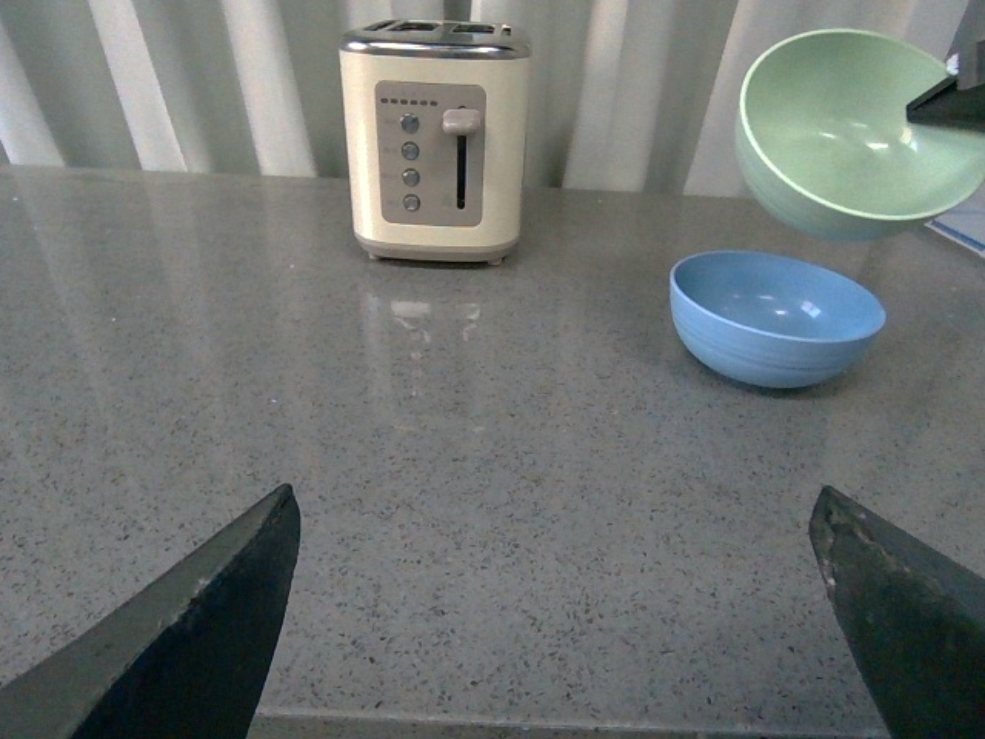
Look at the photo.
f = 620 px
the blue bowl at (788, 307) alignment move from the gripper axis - 210mm right, 110mm down.
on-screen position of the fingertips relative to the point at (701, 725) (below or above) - Above.
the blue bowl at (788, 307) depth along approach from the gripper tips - 338mm.
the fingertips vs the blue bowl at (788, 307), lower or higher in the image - Lower.
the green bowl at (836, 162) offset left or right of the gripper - 219mm right.
